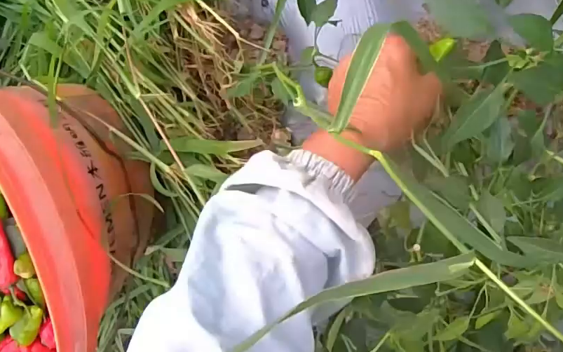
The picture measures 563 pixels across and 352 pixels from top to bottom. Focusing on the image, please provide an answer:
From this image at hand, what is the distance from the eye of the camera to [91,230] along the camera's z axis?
327mm

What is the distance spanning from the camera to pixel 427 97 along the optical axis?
0.990 feet

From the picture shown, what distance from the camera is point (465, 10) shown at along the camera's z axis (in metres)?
0.194

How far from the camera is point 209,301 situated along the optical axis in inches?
8.31

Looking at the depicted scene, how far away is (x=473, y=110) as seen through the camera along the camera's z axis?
0.216m

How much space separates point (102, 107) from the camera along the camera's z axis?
0.456 metres

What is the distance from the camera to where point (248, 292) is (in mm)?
219

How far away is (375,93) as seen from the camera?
292 mm
